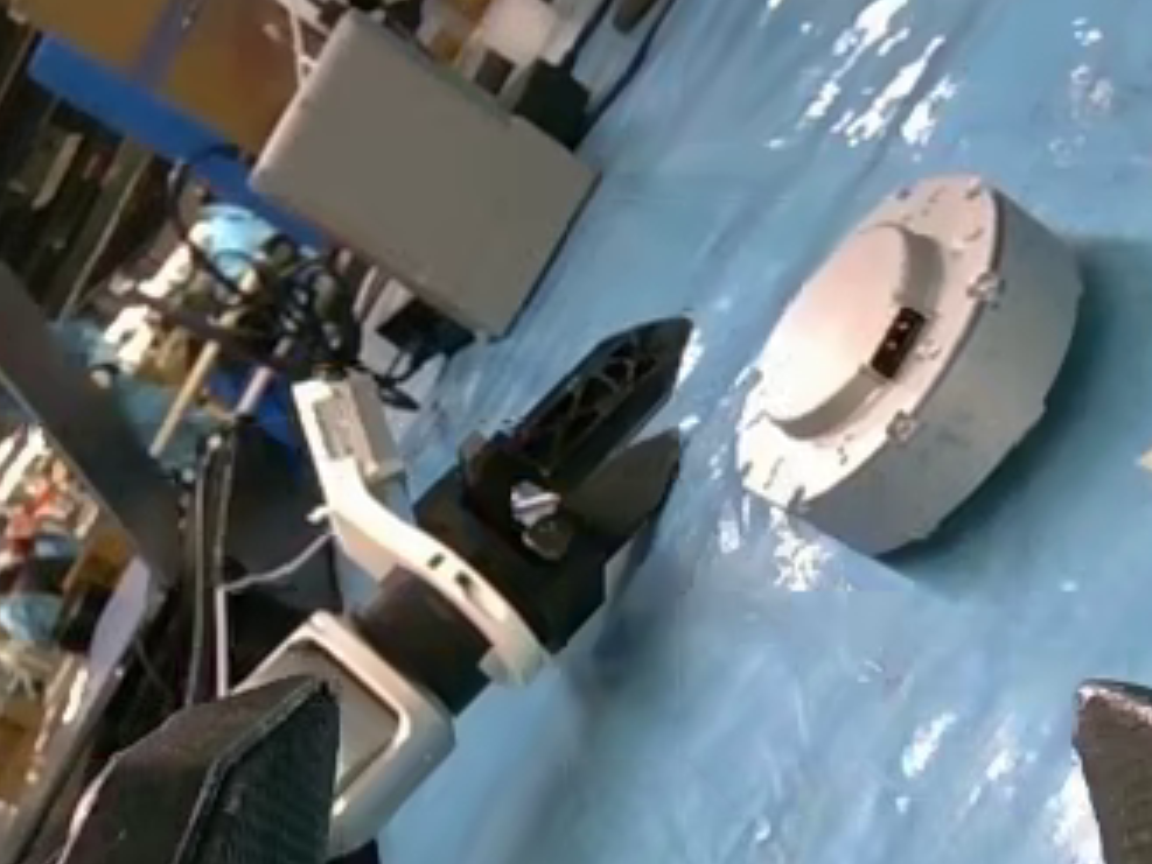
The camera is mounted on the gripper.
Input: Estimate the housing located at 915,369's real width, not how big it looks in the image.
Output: Around 8 centimetres
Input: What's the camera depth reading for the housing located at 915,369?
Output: Around 29 centimetres
